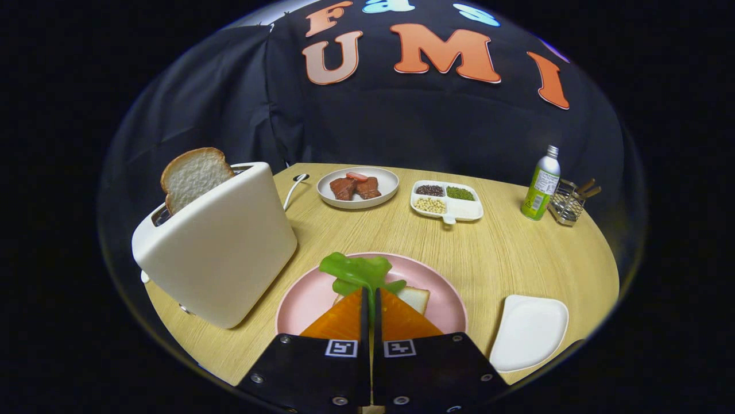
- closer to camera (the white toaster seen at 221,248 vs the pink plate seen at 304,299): white toaster
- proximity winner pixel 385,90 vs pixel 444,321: pixel 444,321
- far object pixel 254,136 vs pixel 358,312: pixel 254,136
